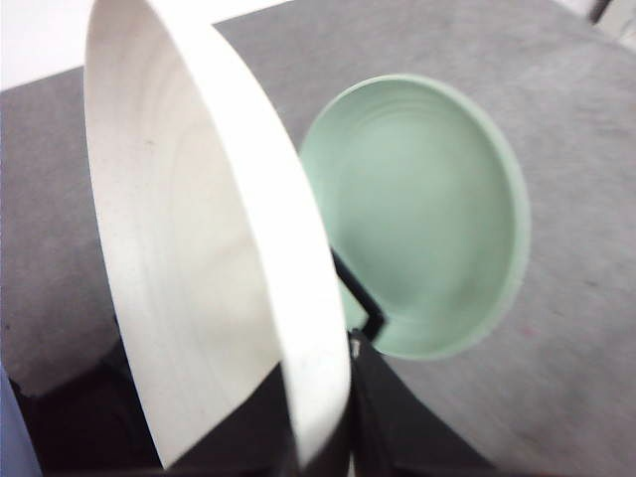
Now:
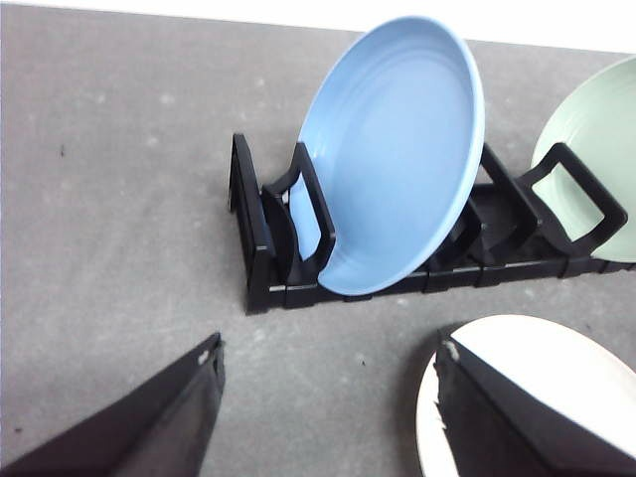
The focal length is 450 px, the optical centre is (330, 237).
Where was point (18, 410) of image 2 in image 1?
out of view
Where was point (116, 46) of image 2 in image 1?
out of view
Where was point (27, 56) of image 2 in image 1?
out of view
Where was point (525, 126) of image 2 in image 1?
[299, 144]
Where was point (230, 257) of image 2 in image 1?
out of view
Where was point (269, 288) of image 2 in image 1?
out of view
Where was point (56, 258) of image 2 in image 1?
out of view
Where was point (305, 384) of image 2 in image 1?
out of view
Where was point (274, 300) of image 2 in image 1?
out of view
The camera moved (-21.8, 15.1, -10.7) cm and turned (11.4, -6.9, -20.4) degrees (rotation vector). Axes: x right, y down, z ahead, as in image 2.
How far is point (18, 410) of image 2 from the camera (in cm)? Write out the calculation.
Same point in image 1: out of view, so can't triangulate
Depth by eye ≈ 26.9 cm
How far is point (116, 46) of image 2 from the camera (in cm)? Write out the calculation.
Same point in image 1: out of view, so can't triangulate
Depth by eye ≈ 54.2 cm
